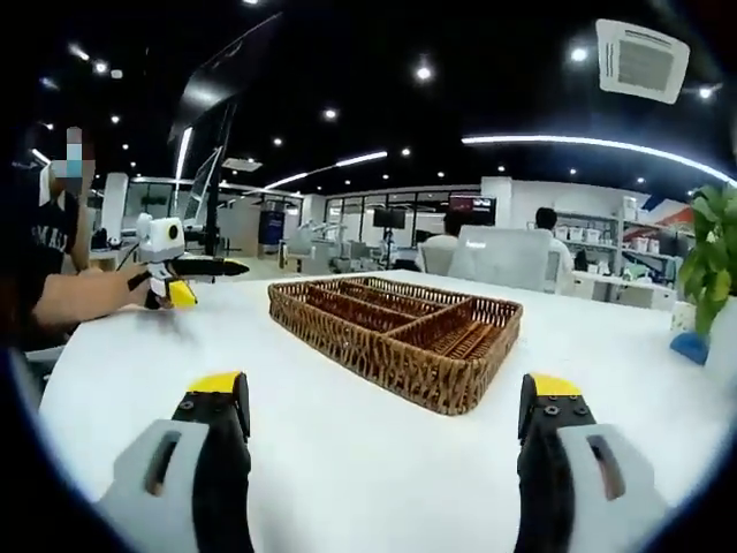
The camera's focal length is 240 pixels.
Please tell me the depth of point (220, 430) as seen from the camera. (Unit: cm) That's 5.5 cm.
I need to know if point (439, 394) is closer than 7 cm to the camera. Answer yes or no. No.
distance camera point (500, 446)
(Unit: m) Estimated at 0.118 m.
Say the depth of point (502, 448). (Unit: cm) About 11.6 cm from the camera.
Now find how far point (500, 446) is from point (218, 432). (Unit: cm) About 16.6 cm, straight-line.
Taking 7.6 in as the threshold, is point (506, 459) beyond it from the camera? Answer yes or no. No.
